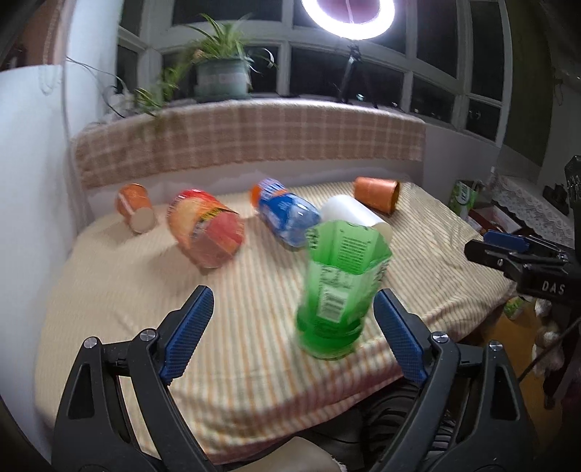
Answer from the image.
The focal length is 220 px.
### What distance is the small orange cup seen at [134, 207] from the camera at in cm?
Approx. 30.8 centimetres

### How far is the striped bed seen at [120, 291] from where the picture was taken in cm?
Approx. 22.5 centimetres

